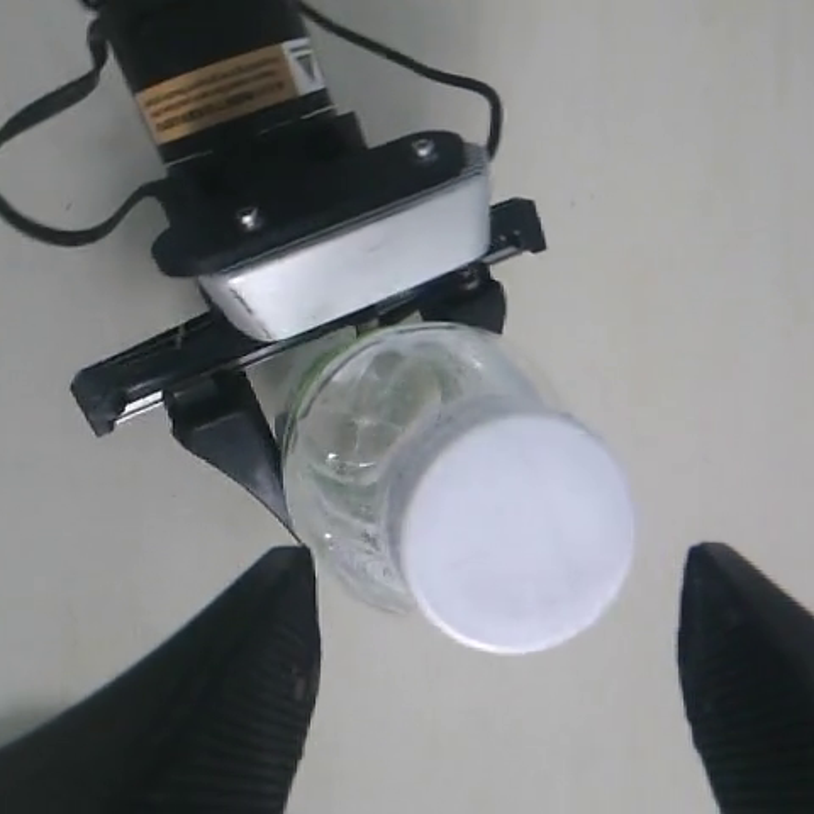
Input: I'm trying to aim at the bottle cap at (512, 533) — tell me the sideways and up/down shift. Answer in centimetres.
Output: right: 0.2 cm and up: 0.6 cm
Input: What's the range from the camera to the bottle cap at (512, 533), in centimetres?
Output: 12.9 cm
